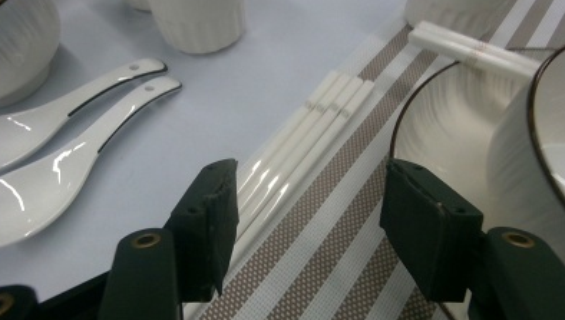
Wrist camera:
<question>Which one is farther, camera-wise: the point at <284, 266> or the white chopsticks near <301, 141>?</question>
<answer>the white chopsticks near <301, 141></answer>
<question>Please compare the point at <501, 178> and the point at <5, 151> and say which is nearer to the camera.</question>
<answer>the point at <501, 178></answer>
<question>What's nearer the camera in this picture, the point at <93, 251> or the point at <93, 66>?</question>
<answer>the point at <93, 251></answer>
<question>How far does the point at <5, 151> sit from the white chopsticks near <301, 141>?</question>
<answer>about 16.2 cm</answer>
<question>Distance of the point at <56, 25> from the lens?</question>
<answer>about 18.9 cm</answer>
<question>How far off is the point at <174, 55> from whoever took this picture?</question>
<answer>about 22.2 cm</answer>
